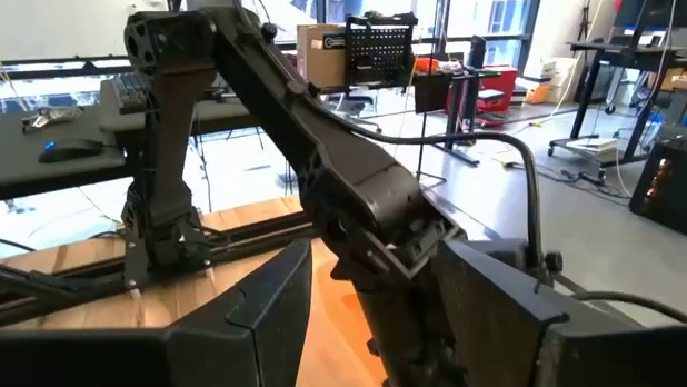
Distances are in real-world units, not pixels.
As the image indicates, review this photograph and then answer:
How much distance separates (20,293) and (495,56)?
219.33 inches

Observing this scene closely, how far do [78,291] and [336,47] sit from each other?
2.039 m

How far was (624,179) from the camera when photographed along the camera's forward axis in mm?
2925

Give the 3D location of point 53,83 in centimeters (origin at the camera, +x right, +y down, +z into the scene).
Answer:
(-206.4, -78.1, 255.5)

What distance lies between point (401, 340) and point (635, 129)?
3.620 meters

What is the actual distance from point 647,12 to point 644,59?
12.52 inches

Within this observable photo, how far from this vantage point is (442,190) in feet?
9.243

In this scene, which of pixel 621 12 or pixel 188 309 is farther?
pixel 621 12

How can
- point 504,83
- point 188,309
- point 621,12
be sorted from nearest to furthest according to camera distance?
point 188,309
point 621,12
point 504,83

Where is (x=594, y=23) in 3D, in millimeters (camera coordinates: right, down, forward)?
(3580, -2421, 5045)

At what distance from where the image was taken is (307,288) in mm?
94

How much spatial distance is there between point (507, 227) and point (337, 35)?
64.52 inches

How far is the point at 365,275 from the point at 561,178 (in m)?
3.310

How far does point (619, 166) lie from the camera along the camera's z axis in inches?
122.47

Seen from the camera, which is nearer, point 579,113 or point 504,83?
point 579,113

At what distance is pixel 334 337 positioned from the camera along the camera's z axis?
0.476 m

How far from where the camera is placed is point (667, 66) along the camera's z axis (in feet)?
8.532

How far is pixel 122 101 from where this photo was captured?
911 millimetres

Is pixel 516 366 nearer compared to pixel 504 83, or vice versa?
pixel 516 366

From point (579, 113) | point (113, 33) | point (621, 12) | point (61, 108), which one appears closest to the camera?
point (61, 108)

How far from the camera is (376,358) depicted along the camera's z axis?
44.7 centimetres

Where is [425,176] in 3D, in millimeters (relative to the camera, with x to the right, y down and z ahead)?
(693, -146, 3045)

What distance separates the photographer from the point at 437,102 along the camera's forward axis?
3.011 meters
